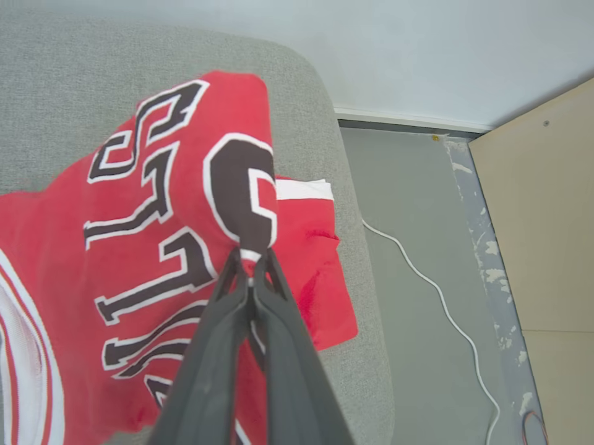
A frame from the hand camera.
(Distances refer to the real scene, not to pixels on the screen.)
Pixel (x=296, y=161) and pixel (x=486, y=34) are 50.0 centimetres apart.
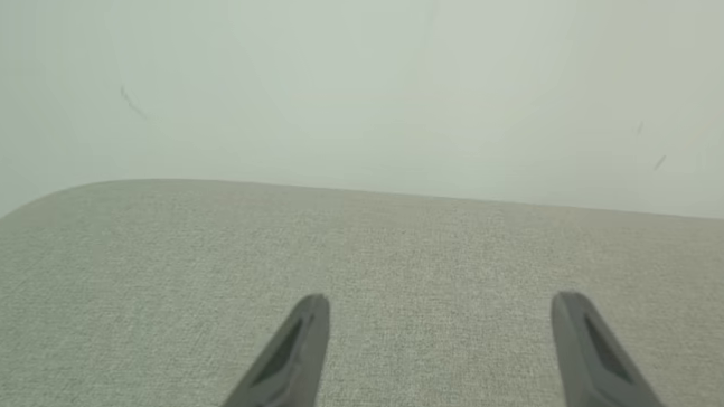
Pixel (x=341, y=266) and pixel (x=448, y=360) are 10.5 centimetres apart.
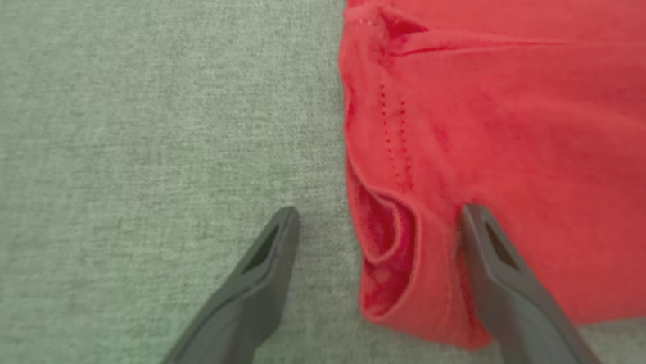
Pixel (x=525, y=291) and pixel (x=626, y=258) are 4.5 centimetres apart.
